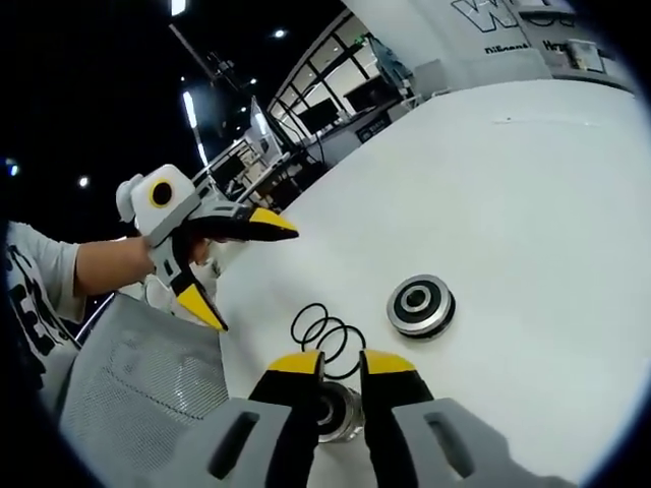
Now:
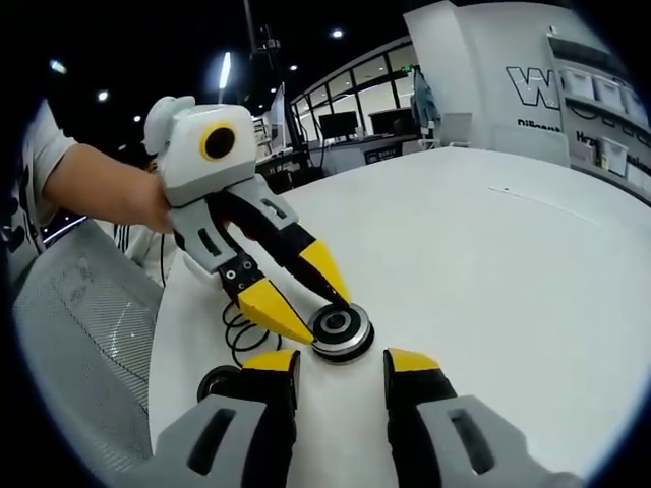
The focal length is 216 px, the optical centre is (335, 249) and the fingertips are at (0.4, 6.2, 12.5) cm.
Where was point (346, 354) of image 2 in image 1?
[433, 330]
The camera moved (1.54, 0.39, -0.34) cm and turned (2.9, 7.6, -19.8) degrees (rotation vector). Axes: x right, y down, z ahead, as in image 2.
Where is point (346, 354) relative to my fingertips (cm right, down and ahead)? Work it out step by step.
In image 1: (433, 330)
Lens distortion: too large to triangulate
Depth: about 11.6 cm
Right of the camera: about 0.7 cm
Down from the camera: about 6.2 cm
From the fingertips = (right, down, depth) - fingertips = (0.7, 6.2, 11.6) - (0.4, 6.2, 12.5) = (0.3, 0.0, -0.9) cm
If I closed now, would that point be between the fingertips? yes
